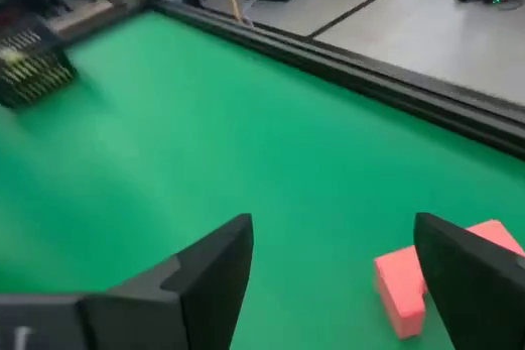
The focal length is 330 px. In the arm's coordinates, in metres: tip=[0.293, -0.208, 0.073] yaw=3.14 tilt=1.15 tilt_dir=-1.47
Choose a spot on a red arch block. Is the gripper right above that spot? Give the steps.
Red arch block: at (402, 276)
Spot straight below the gripper: (353, 311)
Gap right in the picture ≈ 0.024 m
Gap up in the picture ≈ 0.005 m
Picture right, in the arm's axes = (cos(yaw), sin(yaw)) = (cos(3.14), sin(3.14)) = (-1.000, 0.002)
Picture up, in the arm's axes = (-sin(yaw), cos(yaw)) = (-0.002, -1.000)
Move = gap right · picture right + gap up · picture up = 0.024 · (-1.000, 0.002) + 0.005 · (-0.002, -1.000) = (-0.024, -0.005) m
New position = tip + move = (0.293, -0.208) + (-0.024, -0.005) = (0.269, -0.213) m
Distance to move = √((-0.024)² + (-0.005)²) = 0.025 m
Lined up (within 0.02 m)? 0.025 ≥ 0.02, so no
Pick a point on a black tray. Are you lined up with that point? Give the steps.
Black tray: at (22, 62)
Spot straight below the gripper: (353, 311)
Gap right in the picture ≈ -0.339 m
Gap up in the picture ≈ 0.282 m
Picture right, in the arm's axes = (cos(yaw), sin(yaw)) = (cos(3.14), sin(3.14)) = (-1.000, 0.002)
Picture up, in the arm's axes = (-sin(yaw), cos(yaw)) = (-0.002, -1.000)
Move = gap right · picture right + gap up · picture up = -0.339 · (-1.000, 0.002) + 0.282 · (-0.002, -1.000) = (0.338, -0.283) m
New position = tip + move = (0.293, -0.208) + (0.338, -0.283) = (0.631, -0.491) m
Distance to move = √(0.338² + (-0.283)²) = 0.441 m
Lined up (within 0.02 m)? 0.441 ≥ 0.02, so no
